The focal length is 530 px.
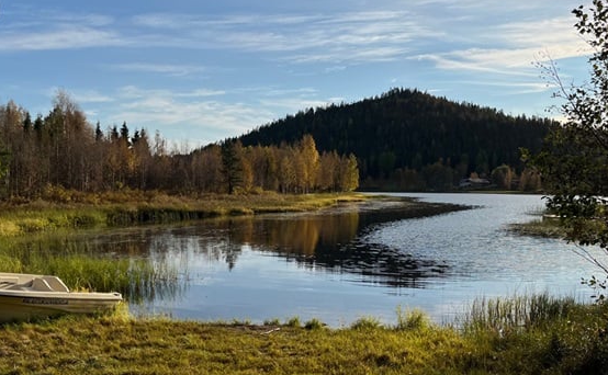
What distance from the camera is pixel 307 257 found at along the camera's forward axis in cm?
2619

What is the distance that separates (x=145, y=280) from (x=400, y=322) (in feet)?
31.2

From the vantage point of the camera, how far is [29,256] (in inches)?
842

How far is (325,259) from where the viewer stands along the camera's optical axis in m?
25.6

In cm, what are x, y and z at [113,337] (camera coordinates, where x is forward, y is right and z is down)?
(904, -326, 257)

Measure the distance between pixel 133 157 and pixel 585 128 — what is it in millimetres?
73382

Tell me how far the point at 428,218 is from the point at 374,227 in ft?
36.2

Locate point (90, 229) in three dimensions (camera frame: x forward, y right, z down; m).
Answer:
(36.20, -14.51, 2.89)

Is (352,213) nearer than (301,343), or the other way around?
(301,343)

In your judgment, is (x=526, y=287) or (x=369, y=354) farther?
(x=526, y=287)

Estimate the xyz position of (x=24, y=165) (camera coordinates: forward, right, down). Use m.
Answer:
(53.37, -27.78, -2.21)

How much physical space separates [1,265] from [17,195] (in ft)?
124

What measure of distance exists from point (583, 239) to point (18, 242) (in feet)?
87.5

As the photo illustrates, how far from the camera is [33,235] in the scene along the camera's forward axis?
101 feet

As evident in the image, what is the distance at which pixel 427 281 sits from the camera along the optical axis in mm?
19674

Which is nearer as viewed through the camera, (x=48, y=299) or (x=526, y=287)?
(x=48, y=299)

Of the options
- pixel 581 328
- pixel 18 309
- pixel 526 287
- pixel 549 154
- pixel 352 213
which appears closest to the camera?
pixel 549 154

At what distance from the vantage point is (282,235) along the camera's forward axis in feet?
117

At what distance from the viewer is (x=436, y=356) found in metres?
7.61

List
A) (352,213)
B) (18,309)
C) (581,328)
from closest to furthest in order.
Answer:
(581,328), (18,309), (352,213)

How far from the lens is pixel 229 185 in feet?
245

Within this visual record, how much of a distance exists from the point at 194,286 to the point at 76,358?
10239mm

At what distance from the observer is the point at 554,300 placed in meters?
13.7
